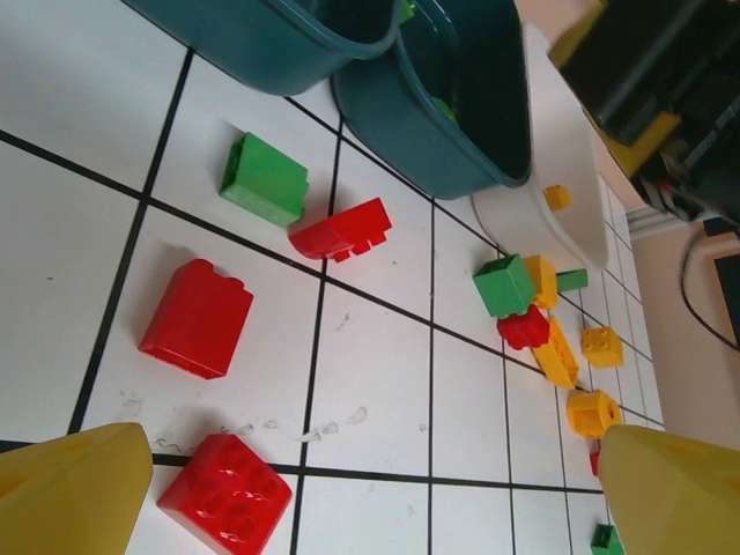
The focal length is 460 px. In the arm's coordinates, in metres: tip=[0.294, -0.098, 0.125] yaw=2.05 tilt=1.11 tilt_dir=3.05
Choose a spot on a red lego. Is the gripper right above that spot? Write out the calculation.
Red lego: pixel (226, 491)
Spot straight below the gripper: (142, 455)
Offset right in the image ≈ 0.025 m
Offset up in the image ≈ -0.012 m
Image right, in the arm's axes = (cos(yaw), sin(yaw)) = (cos(2.05), sin(2.05)) = (-0.461, 0.887)
Image up, in the arm's axes = (-sin(yaw), cos(yaw)) = (-0.887, -0.461)
Move = offset right × image right + offset up × image up = 0.025 × (-0.461, 0.887) + (-0.012) × (-0.887, -0.461) = (-0.001, 0.028) m
Target = tip + move = (0.294, -0.098) + (-0.001, 0.028) = (0.293, -0.070) m
Length of the move = √((-0.001)² + 0.028²) = 0.028 m
Lined up (within 0.02 m)? 0.028 ≥ 0.02, so no
